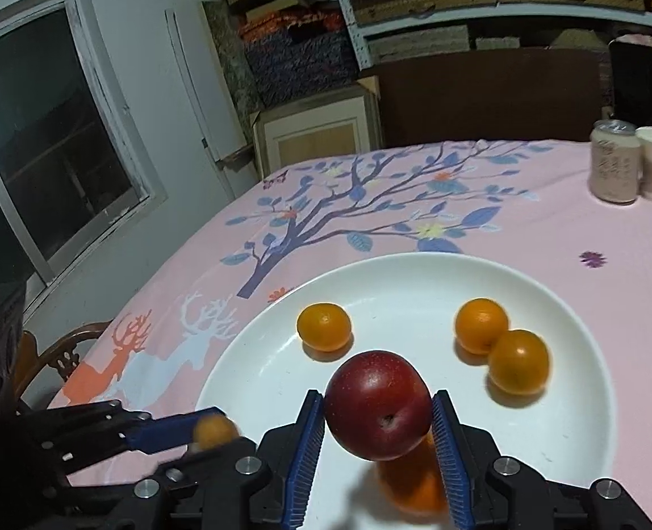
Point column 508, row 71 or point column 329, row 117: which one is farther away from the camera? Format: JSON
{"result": "point column 329, row 117"}
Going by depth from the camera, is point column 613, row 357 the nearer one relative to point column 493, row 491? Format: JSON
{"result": false}
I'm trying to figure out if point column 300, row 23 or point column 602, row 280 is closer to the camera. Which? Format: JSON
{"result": "point column 602, row 280"}
